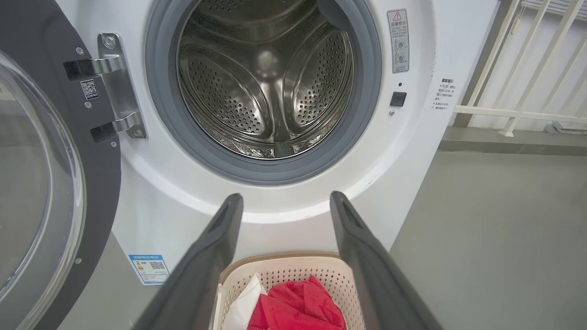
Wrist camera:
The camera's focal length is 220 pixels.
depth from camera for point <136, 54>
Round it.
12 inches
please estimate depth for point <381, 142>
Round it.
16 inches
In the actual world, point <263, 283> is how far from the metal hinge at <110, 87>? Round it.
19 inches
